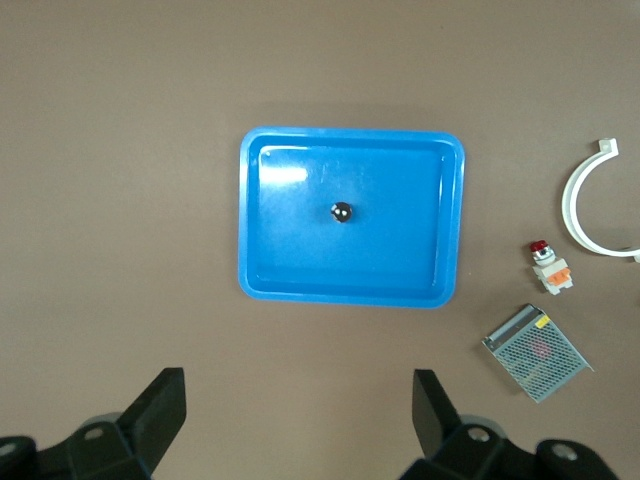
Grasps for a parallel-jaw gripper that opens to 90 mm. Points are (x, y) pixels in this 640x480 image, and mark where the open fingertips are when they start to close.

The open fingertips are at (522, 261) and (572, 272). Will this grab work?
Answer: Yes

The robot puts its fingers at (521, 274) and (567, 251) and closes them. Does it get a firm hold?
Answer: Yes

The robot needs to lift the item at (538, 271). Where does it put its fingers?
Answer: [[528, 274], [563, 256]]

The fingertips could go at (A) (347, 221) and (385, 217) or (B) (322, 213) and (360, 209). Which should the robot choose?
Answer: B

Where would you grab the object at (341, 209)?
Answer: [[325, 213], [357, 210]]

